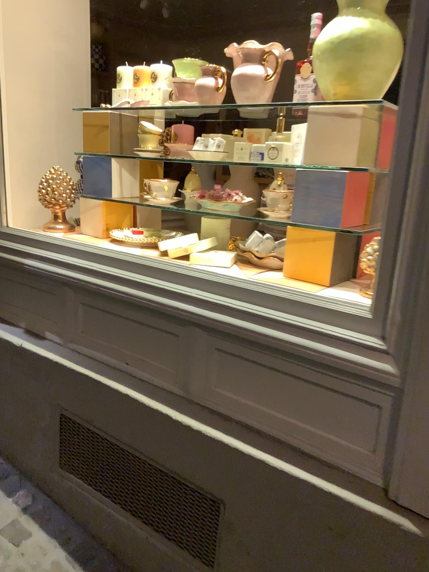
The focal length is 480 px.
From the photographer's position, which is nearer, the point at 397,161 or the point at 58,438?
the point at 397,161

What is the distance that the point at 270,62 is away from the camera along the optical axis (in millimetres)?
1308

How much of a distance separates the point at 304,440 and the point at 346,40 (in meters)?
0.95

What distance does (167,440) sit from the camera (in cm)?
124

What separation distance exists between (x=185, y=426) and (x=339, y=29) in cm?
104

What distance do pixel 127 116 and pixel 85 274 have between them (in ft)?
1.96

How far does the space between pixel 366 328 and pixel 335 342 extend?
0.07 metres

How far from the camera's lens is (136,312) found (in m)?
1.34

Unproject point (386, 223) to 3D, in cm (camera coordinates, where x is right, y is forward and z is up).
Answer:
(33, 90, 11)

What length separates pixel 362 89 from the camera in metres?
1.17

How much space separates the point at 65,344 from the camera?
5.12 feet

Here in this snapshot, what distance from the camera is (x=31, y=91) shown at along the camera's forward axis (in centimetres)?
180

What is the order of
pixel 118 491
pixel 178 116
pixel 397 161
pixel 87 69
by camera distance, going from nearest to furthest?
pixel 397 161 < pixel 118 491 < pixel 178 116 < pixel 87 69

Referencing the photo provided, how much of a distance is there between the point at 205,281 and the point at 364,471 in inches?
22.0

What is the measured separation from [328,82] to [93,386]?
1.04 metres

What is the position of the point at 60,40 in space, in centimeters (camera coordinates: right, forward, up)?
(-60, 185, 93)

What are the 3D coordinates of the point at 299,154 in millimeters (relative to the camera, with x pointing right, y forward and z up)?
(244, 1356, 358)

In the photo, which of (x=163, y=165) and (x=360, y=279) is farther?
(x=163, y=165)

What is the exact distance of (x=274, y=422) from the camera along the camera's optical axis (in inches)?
43.7

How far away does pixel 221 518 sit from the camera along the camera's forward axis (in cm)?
117

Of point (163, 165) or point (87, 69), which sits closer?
point (163, 165)

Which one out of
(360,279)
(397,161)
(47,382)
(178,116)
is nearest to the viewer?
(397,161)

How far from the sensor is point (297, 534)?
1026 millimetres
